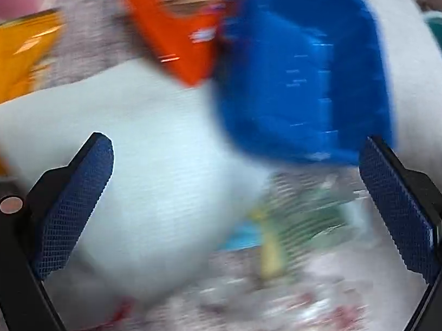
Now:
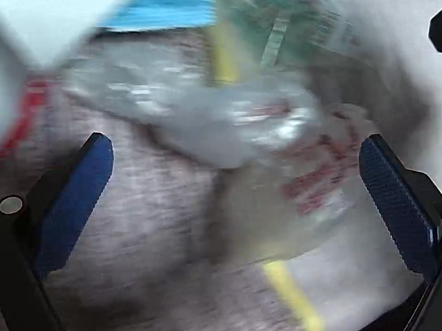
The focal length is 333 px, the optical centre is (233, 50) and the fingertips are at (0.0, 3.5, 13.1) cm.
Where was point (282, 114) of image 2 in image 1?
[309, 304]
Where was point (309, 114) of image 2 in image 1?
[329, 298]
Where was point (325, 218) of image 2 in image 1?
out of view
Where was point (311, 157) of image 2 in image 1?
[327, 325]
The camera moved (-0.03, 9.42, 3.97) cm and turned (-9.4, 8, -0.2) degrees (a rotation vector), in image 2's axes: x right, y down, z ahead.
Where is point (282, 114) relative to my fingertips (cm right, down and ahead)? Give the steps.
In image 1: (309, 304)
Lens distortion: too large to triangulate
Depth ≈ 13.6 cm
Right of the camera = (x - centre x) · depth / focal length = (282 - 233) · 13.6 / 333 = 2.0 cm
Down from the camera = (y - centre y) · depth / focal length = (114 - 50) · 13.6 / 333 = 2.6 cm
From the fingertips = (right, down, depth) - fingertips = (2.0, 2.6, 13.6) - (0.0, 3.5, 13.1) = (2.0, -0.9, 0.5) cm
Between the fingers? maybe
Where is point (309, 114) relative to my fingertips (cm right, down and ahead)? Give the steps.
In image 1: (329, 298)
Lens distortion: too large to triangulate
Depth ≈ 14.0 cm
Right of the camera ≈ 3.3 cm
Down from the camera ≈ 2.8 cm
From the fingertips = (right, down, depth) - fingertips = (3.3, 2.8, 14.0) - (0.0, 3.5, 13.1) = (3.3, -0.7, 0.9) cm
Between the fingers? maybe
